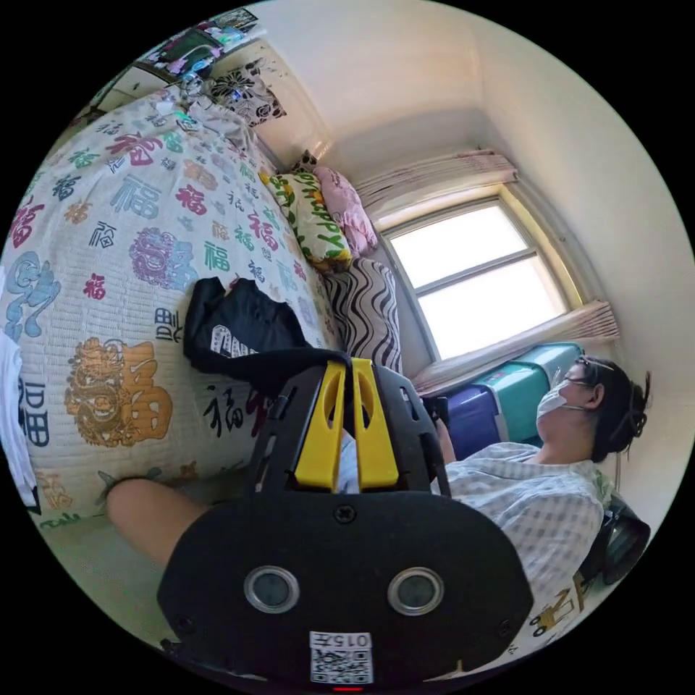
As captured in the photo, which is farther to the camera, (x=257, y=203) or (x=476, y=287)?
(x=476, y=287)

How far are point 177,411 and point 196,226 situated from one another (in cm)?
61.3

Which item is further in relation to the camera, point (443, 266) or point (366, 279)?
point (443, 266)

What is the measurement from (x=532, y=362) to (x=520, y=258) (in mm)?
1664

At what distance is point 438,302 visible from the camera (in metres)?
2.112

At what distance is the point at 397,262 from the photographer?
7.033 feet

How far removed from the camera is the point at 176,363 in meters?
0.371

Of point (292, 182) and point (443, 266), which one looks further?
point (443, 266)

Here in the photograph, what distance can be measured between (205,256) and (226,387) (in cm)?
44.4

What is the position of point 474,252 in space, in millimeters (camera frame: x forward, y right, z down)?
(2002, 1503, -1225)

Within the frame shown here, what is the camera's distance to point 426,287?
2126mm

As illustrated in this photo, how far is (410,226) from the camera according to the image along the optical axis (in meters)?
2.250

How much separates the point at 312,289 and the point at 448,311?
1.509 meters

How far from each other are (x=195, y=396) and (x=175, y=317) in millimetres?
205

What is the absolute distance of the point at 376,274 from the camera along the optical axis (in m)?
1.569

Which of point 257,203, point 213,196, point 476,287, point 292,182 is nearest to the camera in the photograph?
point 213,196

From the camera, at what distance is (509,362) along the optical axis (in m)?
1.343

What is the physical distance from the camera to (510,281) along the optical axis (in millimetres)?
1837

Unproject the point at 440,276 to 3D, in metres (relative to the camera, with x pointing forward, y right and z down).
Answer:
(2.123, 1.047, -0.890)

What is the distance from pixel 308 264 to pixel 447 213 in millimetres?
2069

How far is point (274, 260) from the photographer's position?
38.42 inches

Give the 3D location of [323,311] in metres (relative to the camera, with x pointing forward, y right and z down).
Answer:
(1.489, -0.197, -0.314)

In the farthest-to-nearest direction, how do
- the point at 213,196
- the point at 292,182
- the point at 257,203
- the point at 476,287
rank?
the point at 476,287, the point at 292,182, the point at 257,203, the point at 213,196
